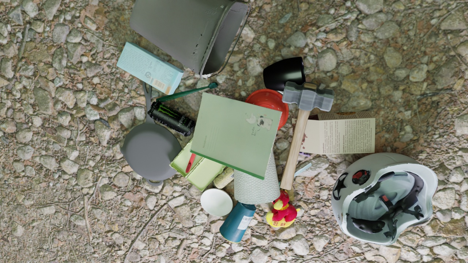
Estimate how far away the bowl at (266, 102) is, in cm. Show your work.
Edges: (251, 93), (286, 122)
Actual span: about 12.6 cm
Span in pixels = sqrt((286 - 251)^2 + (122 - 93)^2) = 45 px
Focal length: about 340 px
Distance from the camera = focal length * actual span / span in pixels = 340 * 12.6 / 45 = 95.2 cm
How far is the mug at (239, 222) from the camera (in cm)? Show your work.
Edges: (245, 204), (227, 240)
Actual span: about 12.7 cm
Span in pixels = sqrt((245 - 227)^2 + (240 - 204)^2) = 40 px
Distance from the camera = focal length * actual span / span in pixels = 340 * 12.7 / 40 = 108.0 cm
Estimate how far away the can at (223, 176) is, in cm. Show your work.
Edges: (215, 187), (233, 169)
Actual span: about 7.6 cm
Span in pixels = sqrt((233 - 215)^2 + (187 - 169)^2) = 25 px
Distance from the camera = focal length * actual span / span in pixels = 340 * 7.6 / 25 = 103.4 cm
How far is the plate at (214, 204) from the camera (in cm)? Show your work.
Edges: (200, 202), (232, 203)
Actual span: about 10.2 cm
Span in pixels = sqrt((232 - 200)^2 + (203 - 202)^2) = 32 px
Distance from the camera = focal length * actual span / span in pixels = 340 * 10.2 / 32 = 108.4 cm
